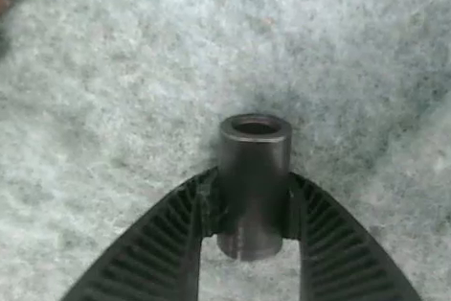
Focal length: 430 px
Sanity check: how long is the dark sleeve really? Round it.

Roughly 4 cm

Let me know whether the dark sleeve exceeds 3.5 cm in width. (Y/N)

N

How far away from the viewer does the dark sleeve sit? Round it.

Roughly 10 cm

